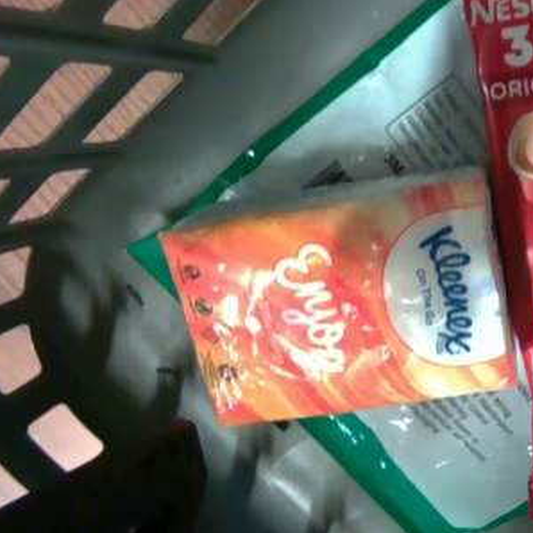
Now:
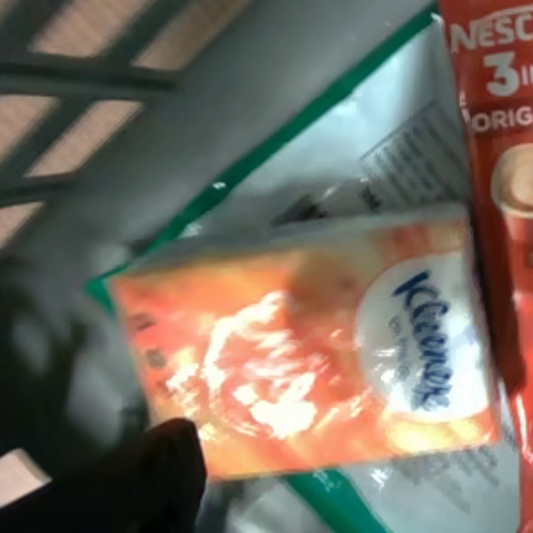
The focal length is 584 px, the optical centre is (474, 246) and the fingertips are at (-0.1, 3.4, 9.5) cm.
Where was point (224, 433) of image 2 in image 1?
[261, 379]
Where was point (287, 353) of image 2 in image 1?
[321, 302]
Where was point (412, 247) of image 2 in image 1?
[437, 203]
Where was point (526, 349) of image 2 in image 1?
out of view
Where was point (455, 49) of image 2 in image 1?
[474, 23]
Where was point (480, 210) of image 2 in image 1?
[497, 172]
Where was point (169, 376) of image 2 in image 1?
[215, 322]
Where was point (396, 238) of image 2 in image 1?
[422, 195]
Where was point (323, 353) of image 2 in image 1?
[354, 301]
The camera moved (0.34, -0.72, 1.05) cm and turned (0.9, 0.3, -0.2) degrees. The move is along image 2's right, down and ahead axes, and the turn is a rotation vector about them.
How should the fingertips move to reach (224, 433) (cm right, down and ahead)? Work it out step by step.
In image 1: (261, 379)
Lens distortion: small
Corrected for the turn = (261, 379) rotated by (-0.9, -0.3, 0.2) degrees = (256, 388)
Disparity in y = 388 - 433 = -45 px
Pixels from centre = 388 - 246 = 142 px
Depth = (focal length * move down - pixels from centre * move ahead) / disparity = (584 * (-0.72) - 142 * 1.05) / (-45) = (-420.48 - 149.1) / (-45) = -569.58 / (-45) = 12.7 cm
Right of the camera = (x - centre x) * depth / focal length = (224 - 474) * 12.7 / 584 = -5.4 cm
Down from the camera = (y - centre y) * depth / focal length = (433 - 246) * 12.7 / 584 = 4.1 cm
Offset = (right, down, depth) - fingertips = (-5.4, 4.1, 12.7) - (-0.1, 3.4, 9.5) = (-5.3, 0.7, 3.2) cm
Between the fingers? no
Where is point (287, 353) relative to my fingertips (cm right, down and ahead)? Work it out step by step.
In image 1: (321, 302)
Lens distortion: small
Corrected for the turn = (321, 302) rotated by (-0.9, -0.3, 0.2) degrees = (317, 311)
Disparity in y = 311 - 353 = -42 px
Pixels from centre = 311 - 246 = 65 px
Depth = (focal length * move down - pixels from centre * move ahead) / disparity = (584 * (-0.72) - 65 * 1.05) / (-42) = (-420.48 - 68.25) / (-42) = -488.73 / (-42) = 11.6 cm
Right of the camera = (x - centre x) * depth / focal length = (287 - 474) * 11.6 / 584 = -3.7 cm
Down from the camera = (y - centre y) * depth / focal length = (353 - 246) * 11.6 / 584 = 2.1 cm
Offset = (right, down, depth) - fingertips = (-3.7, 2.1, 11.6) - (-0.1, 3.4, 9.5) = (-3.6, -1.3, 2.1) cm
Between the fingers? no
